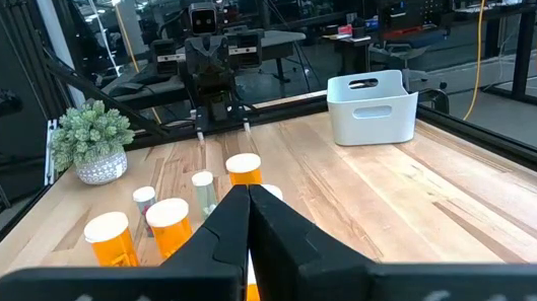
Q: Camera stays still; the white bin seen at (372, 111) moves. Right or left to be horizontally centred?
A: Left.
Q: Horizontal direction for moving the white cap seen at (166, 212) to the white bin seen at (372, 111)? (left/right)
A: Right.
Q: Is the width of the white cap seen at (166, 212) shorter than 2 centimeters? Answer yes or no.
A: No.
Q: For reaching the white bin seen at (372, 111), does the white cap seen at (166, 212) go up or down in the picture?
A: Up.
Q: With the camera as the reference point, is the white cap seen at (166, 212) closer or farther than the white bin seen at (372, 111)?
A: Closer.
